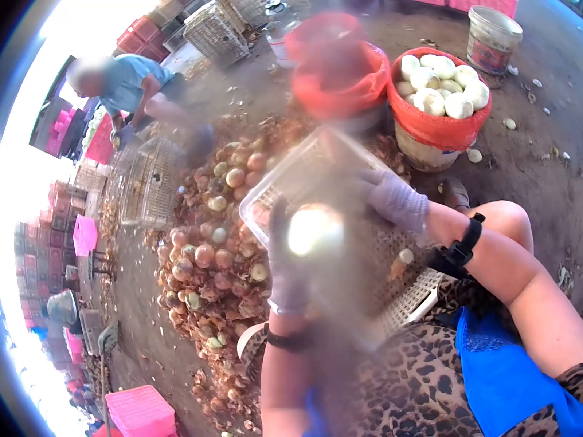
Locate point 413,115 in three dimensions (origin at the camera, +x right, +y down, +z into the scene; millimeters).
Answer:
(285, -255, 443)

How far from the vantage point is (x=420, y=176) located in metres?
0.71

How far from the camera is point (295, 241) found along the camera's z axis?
30.5 cm

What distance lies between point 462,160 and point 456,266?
0.67 meters

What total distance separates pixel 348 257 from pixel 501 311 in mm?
539

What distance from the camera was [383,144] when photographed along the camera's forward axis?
741 millimetres

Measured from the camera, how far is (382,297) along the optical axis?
2.185 ft

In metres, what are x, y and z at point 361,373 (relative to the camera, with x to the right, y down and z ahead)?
(0.087, 0.214, 0.242)

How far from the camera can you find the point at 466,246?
0.23 m

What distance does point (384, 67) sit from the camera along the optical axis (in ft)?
1.56

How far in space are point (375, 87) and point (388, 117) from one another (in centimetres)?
22.4

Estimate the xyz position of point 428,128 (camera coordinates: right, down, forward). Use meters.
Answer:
(0.323, -0.226, 0.439)

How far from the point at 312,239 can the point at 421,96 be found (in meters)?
0.47

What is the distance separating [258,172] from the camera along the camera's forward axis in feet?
3.25

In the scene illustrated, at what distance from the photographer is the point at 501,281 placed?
0.639 feet

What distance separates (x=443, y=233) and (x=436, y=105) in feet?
1.23

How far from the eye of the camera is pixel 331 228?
0.29 meters

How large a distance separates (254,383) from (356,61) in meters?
0.95
